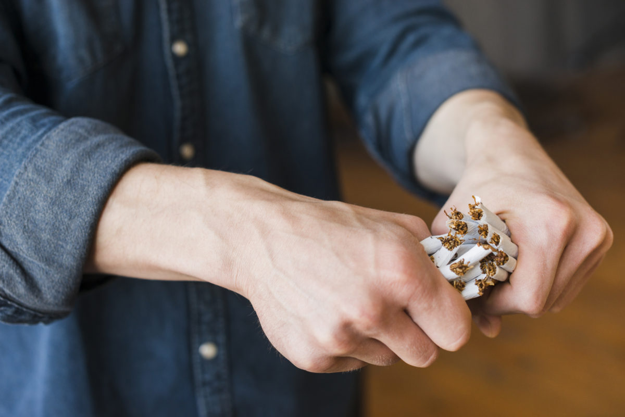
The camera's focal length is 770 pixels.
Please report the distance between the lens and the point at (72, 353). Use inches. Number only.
20.1

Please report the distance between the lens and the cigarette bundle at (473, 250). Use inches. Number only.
15.8

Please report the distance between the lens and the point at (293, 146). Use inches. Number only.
23.2

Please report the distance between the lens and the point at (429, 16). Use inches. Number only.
22.7

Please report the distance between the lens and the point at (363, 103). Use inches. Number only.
23.5

